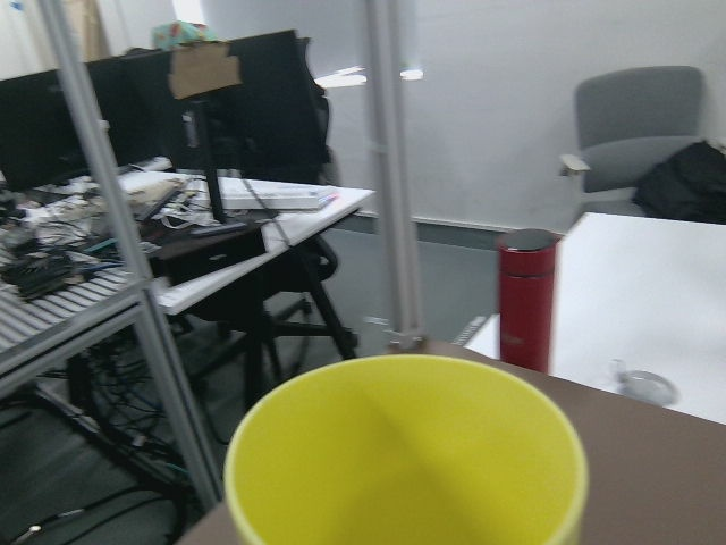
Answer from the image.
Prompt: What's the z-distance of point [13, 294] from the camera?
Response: 41.8 in.

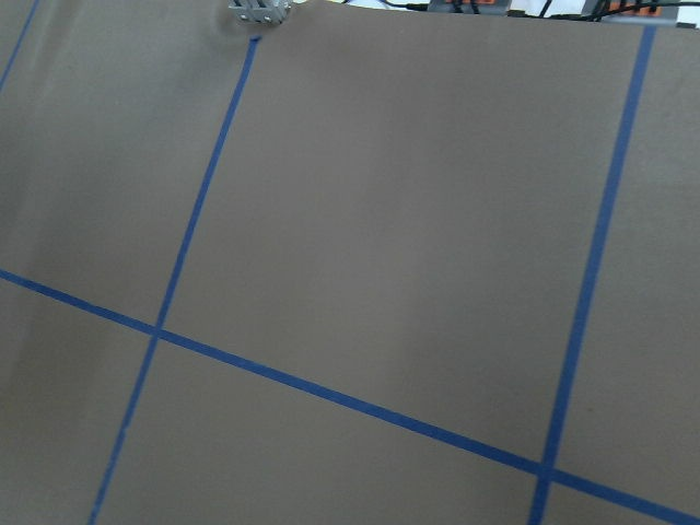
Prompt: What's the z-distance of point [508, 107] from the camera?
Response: 18.8 in.

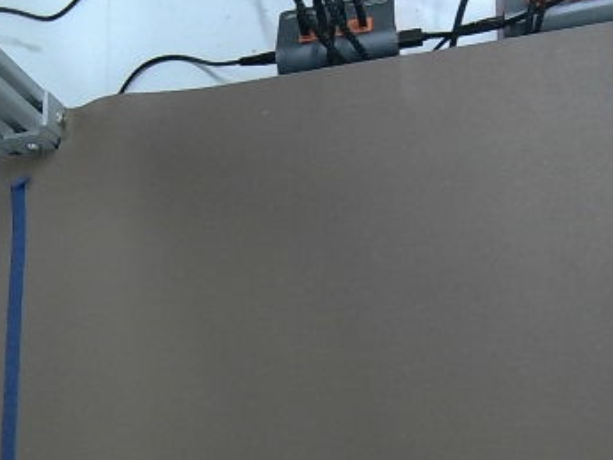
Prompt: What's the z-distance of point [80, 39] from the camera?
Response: 28.3 in.

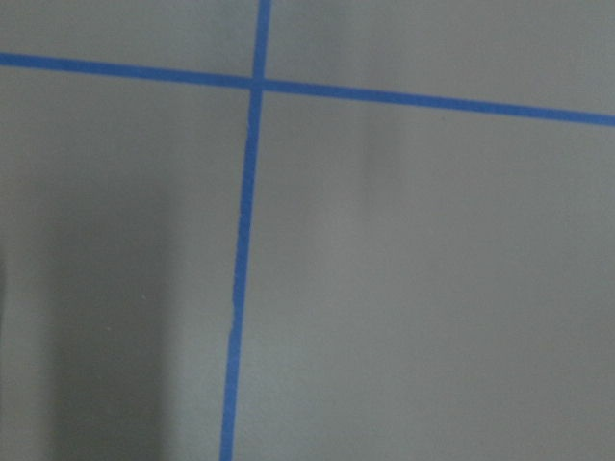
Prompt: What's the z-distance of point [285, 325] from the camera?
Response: 14.5 in.

